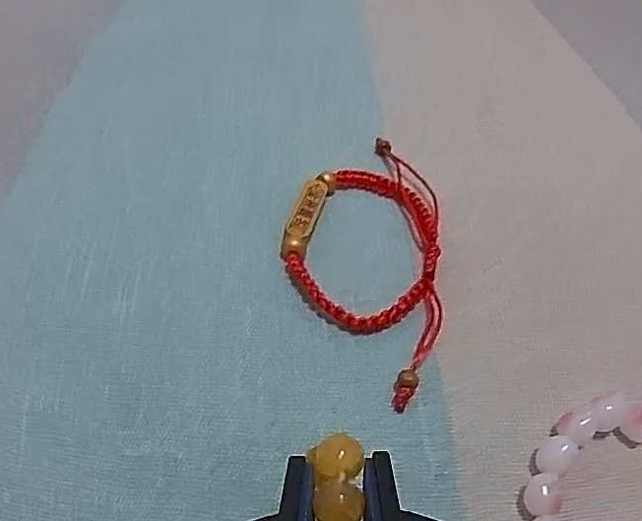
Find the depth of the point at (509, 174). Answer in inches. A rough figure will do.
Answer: 10 inches
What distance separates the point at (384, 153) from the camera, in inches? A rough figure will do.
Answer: 10 inches
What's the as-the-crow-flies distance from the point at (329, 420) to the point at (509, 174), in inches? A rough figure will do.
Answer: 6 inches
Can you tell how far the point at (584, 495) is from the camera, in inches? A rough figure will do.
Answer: 6 inches
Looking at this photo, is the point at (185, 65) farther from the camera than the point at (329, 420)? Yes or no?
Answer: Yes
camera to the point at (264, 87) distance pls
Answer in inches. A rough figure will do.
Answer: 11 inches
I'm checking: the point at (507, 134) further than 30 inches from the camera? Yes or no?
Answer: No
